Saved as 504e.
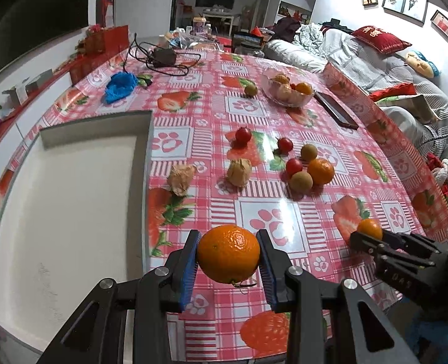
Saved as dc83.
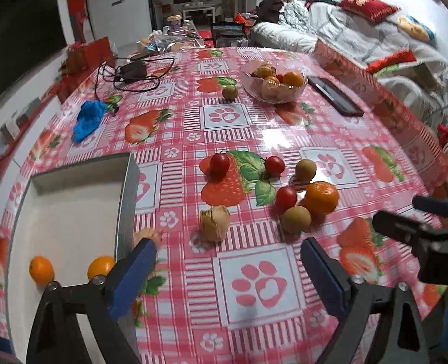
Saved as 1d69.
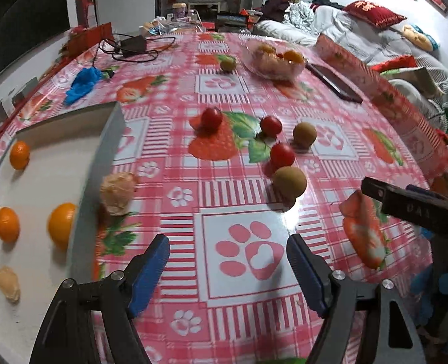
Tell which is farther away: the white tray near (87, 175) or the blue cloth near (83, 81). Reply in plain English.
The more distant is the blue cloth.
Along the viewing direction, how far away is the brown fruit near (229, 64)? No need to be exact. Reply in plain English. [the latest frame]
27 centimetres from the camera.
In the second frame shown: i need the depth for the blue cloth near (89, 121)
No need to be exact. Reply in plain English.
28 centimetres or so.
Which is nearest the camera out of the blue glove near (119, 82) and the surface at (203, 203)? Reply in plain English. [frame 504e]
Going with the surface at (203, 203).
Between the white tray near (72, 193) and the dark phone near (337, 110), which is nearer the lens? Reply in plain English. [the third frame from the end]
That would be the white tray.
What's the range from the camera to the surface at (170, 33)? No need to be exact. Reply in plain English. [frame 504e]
It's roughly 83 centimetres from the lens.
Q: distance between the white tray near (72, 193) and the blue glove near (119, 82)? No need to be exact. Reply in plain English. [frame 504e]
I get 28 centimetres.
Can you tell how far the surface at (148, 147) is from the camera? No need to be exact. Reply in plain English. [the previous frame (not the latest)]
The surface at (148, 147) sits about 25 centimetres away.
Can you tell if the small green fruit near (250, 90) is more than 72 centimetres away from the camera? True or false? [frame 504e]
False
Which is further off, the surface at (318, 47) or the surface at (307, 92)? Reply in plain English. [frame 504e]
Probably the surface at (318, 47).
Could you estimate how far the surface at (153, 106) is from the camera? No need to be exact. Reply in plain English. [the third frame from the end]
Somewhere near 30 centimetres.
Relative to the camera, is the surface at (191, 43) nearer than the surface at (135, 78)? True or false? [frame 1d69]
False
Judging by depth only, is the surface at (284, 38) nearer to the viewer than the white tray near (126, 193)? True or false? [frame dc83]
False
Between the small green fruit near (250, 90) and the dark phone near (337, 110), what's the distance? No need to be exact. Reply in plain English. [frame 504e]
I'd say 25 centimetres.
